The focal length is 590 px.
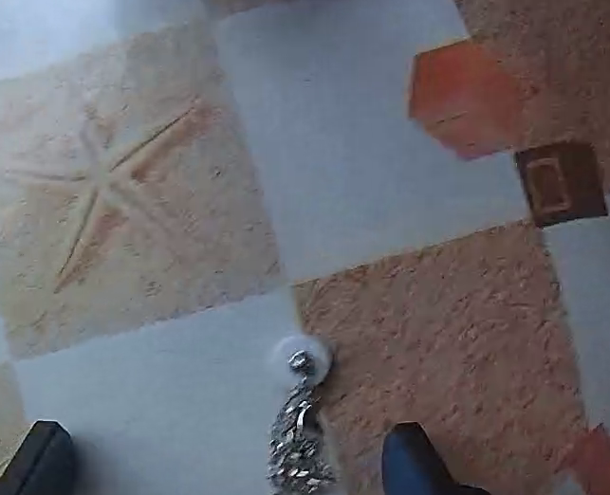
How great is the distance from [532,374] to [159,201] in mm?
96

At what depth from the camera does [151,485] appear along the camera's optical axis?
116 mm

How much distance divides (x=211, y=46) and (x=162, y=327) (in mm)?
67

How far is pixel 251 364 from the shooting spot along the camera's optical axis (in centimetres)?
12.3

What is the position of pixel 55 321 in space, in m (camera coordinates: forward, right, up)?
(0.118, -0.054, -0.016)

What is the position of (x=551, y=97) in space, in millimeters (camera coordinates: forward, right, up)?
(144, 67, 40)

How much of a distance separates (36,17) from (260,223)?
0.255 feet

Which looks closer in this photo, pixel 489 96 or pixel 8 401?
pixel 8 401

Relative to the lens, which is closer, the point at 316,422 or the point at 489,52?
the point at 316,422

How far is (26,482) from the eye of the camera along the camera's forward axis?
3.33 inches

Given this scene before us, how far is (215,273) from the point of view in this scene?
0.125 meters

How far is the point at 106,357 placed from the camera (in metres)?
0.119

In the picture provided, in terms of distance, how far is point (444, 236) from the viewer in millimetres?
133

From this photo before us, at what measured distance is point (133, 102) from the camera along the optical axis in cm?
12.8

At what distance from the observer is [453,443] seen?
126 millimetres

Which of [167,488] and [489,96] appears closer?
[167,488]

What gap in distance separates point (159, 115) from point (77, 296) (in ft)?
0.147

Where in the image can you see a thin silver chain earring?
(297, 458)
